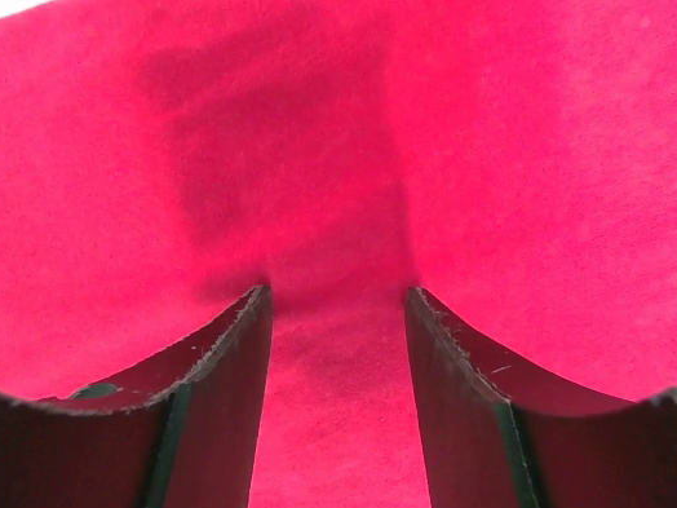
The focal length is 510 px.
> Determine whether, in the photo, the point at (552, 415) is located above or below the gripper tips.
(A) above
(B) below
(B) below
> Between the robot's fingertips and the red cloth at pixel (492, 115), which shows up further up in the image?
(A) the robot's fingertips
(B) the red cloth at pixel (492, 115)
(B) the red cloth at pixel (492, 115)
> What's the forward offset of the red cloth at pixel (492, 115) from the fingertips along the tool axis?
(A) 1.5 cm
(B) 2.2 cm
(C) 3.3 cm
(C) 3.3 cm
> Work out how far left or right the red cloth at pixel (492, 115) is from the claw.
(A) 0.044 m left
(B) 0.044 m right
(B) 0.044 m right
